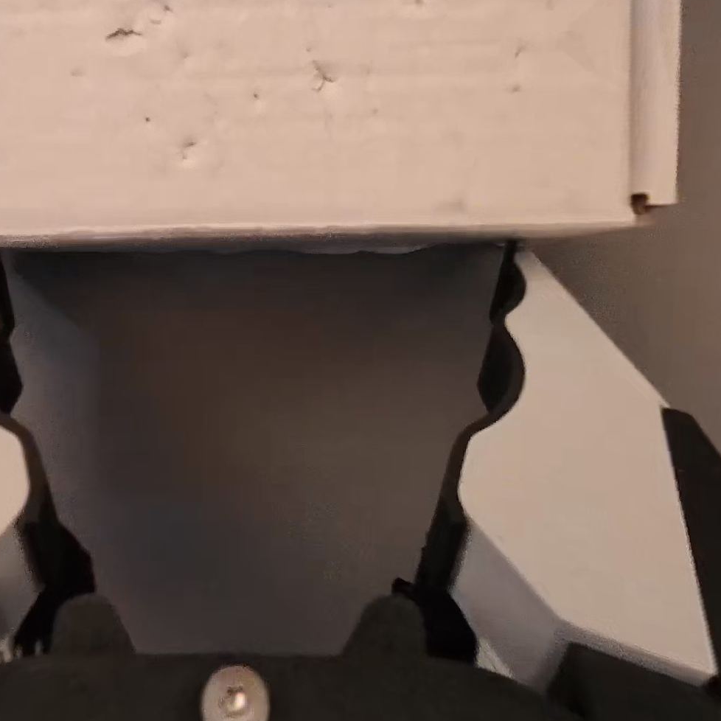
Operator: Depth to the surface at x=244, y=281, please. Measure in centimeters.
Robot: Around 15.0 cm.
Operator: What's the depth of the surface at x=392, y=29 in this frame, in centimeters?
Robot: 9.2 cm from the camera.
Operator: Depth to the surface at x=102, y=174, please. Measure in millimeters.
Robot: The depth is 88 mm.
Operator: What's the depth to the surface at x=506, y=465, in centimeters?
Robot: It's 8.3 cm away.
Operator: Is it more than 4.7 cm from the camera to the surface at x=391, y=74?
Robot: Yes
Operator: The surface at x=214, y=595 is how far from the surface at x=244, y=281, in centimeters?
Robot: Around 8.3 cm.
